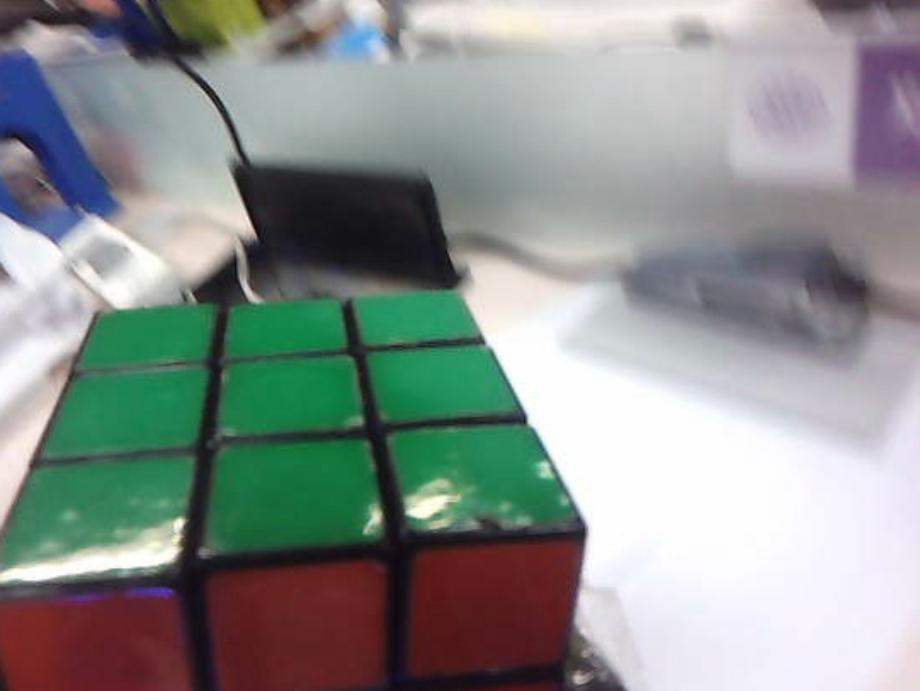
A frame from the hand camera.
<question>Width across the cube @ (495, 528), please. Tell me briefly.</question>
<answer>It measures about 0.7 inches.</answer>
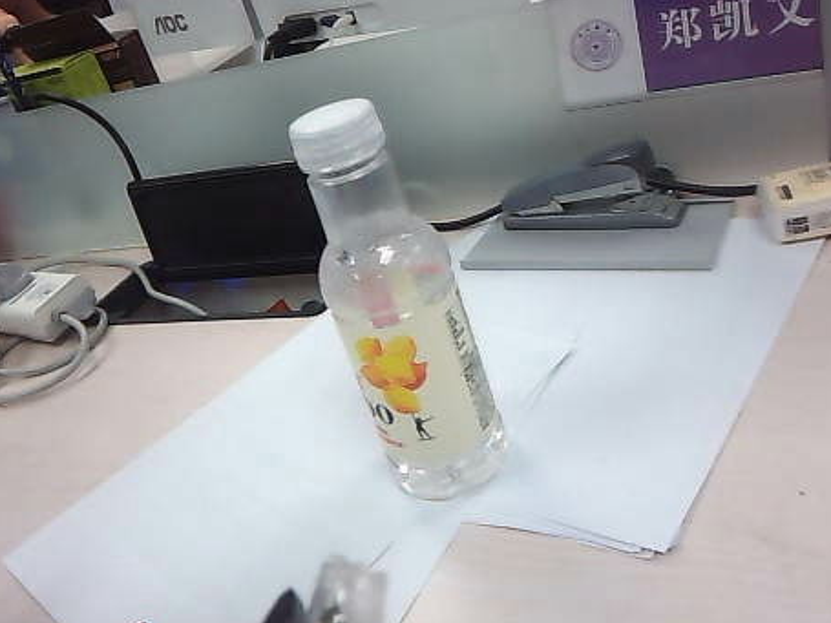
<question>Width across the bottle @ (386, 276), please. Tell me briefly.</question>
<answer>It measures about 2.3 inches.</answer>
